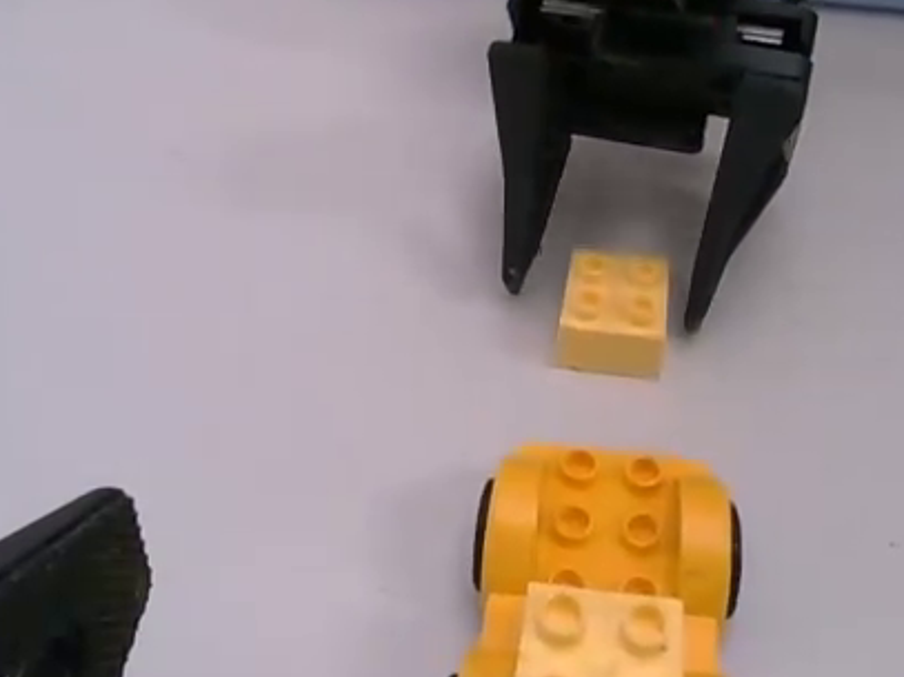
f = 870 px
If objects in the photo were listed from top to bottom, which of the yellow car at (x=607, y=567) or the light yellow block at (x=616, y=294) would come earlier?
The light yellow block.

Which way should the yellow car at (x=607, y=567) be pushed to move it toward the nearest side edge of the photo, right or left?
Right.

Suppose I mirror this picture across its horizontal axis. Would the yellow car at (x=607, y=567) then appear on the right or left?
Right.

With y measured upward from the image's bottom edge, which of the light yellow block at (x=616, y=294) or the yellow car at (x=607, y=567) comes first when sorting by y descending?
The light yellow block.

